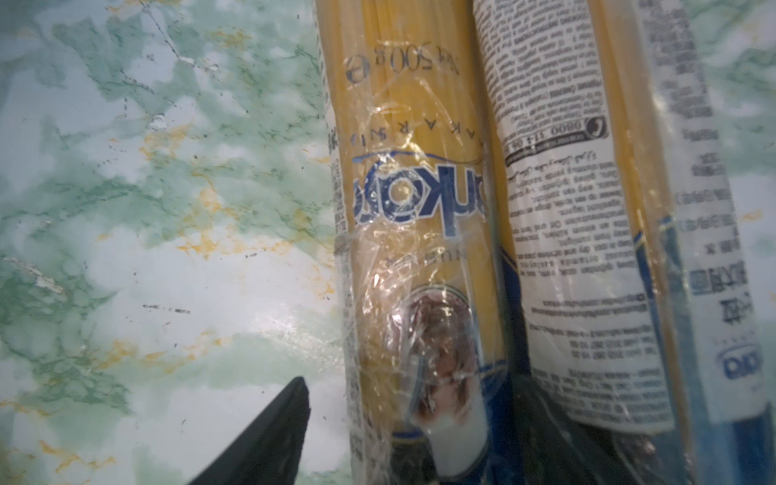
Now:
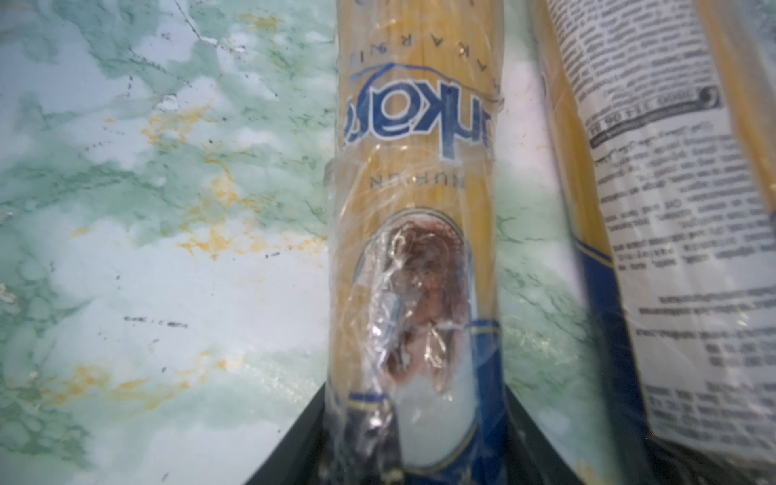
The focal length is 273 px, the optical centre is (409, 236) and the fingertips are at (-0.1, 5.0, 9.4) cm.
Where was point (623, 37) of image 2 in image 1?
[530, 66]
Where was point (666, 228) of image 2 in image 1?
[550, 244]
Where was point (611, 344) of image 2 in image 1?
[517, 334]
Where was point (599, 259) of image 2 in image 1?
[510, 264]
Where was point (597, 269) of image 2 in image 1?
[509, 271]
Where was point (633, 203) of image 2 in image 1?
[529, 221]
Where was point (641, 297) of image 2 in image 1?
[532, 299]
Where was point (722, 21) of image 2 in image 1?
[620, 49]
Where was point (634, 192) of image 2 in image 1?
[530, 211]
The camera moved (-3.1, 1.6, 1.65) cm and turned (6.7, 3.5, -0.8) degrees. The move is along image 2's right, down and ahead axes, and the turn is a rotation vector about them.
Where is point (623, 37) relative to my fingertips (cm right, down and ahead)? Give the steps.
Same point in image 1: (530, 66)
Lens distortion: small
Corrected for the turn = (530, 66) rotated by (-6.7, -3.5, 0.8) degrees = (506, 112)
Disparity in x = 506 - 623 = -117 px
Pixels from centre = 506 - 409 = 97 px
Depth = (focal length * move right - pixels from centre * move ahead) / disparity = (273 * (-3.1) - 97 * 1.65) / (-117) = (-846.3 - 160.05) / (-117) = -1006.35 / (-117) = 8.6 cm
Right of the camera ≈ 6.8 cm
Down from the camera ≈ -6.0 cm
Offset = (right, down, depth) - fingertips = (6.8, -6.0, 8.6) - (-0.1, 5.0, 9.4) = (6.9, -11.0, -0.8) cm
Between the fingers? no
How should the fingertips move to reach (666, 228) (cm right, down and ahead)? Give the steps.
Same point in image 1: (550, 244)
Lens distortion: small
Corrected for the turn = (550, 244) rotated by (-6.7, -3.5, 0.8) degrees = (530, 277)
Disparity in x = 530 - 666 = -136 px
Pixels from centre = 530 - 409 = 121 px
Depth = (focal length * move right - pixels from centre * move ahead) / disparity = (273 * (-3.1) - 121 * 1.65) / (-136) = (-846.3 - 199.65) / (-136) = -1045.95 / (-136) = 7.7 cm
Right of the camera = (x - centre x) * depth / focal length = (666 - 409) * 7.7 / 273 = 7.2 cm
Down from the camera = (y - centre y) * depth / focal length = (228 - 236) * 7.7 / 273 = -0.2 cm
Offset = (right, down, depth) - fingertips = (7.2, -0.2, 7.7) - (-0.1, 5.0, 9.4) = (7.3, -5.2, -1.7) cm
Between the fingers? no
